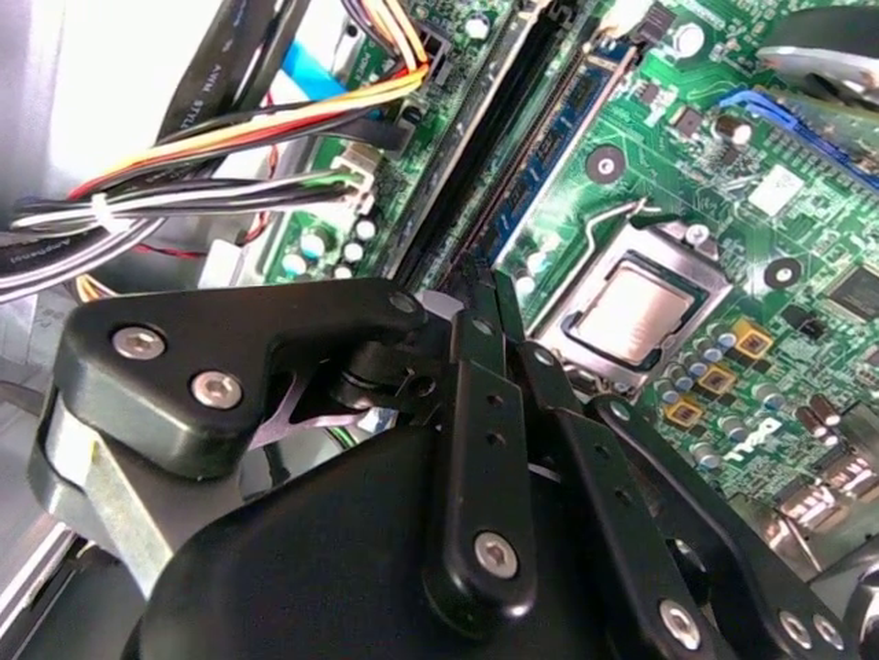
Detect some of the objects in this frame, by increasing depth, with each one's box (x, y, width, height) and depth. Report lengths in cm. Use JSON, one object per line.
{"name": "black ribbon cable", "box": [159, 0, 114, 139], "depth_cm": 11.0}
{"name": "multicolored wire bundle", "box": [0, 0, 429, 302], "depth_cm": 12.3}
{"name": "black ribbon cable", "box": [0, 232, 93, 44], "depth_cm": 12.7}
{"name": "blue RAM memory stick", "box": [478, 41, 158, 222], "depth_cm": 15.1}
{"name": "silver computer processor", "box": [532, 223, 200, 166], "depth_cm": 18.9}
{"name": "green computer motherboard", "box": [354, 0, 525, 529], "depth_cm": 20.9}

